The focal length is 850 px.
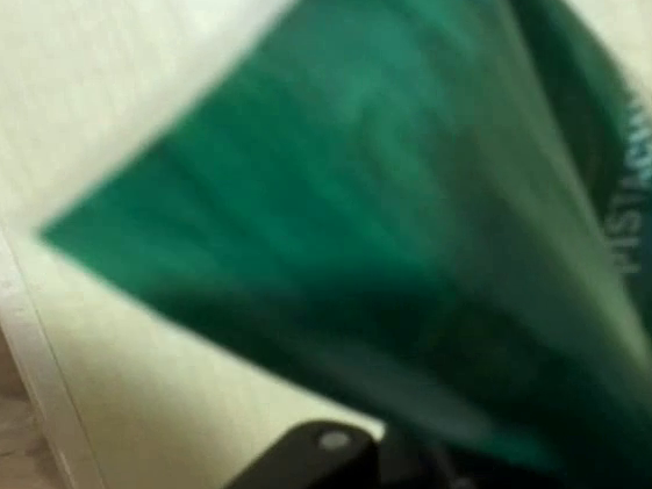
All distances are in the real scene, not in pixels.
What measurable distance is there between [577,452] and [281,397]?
186 mm

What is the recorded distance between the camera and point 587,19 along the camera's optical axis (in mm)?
218

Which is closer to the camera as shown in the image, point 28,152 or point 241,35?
point 241,35

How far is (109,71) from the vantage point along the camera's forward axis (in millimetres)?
266

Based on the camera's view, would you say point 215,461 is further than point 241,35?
Yes

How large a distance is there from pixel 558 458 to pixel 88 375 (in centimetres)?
22.7

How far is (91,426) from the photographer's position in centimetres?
29.9

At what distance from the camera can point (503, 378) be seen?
89mm

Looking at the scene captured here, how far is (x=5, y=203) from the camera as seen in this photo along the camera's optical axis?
289 mm

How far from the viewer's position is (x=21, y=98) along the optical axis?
27.8cm

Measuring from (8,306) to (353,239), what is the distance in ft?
0.80

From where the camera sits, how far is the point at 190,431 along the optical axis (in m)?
0.29

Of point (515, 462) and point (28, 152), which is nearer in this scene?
point (515, 462)

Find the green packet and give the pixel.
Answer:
[395,173]

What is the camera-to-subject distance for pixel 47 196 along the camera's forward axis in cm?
28.4

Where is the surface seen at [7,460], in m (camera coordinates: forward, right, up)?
(1.336, -0.478, -0.329)

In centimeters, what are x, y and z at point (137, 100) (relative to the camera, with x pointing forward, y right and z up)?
(26.6, -5.5, 4.2)
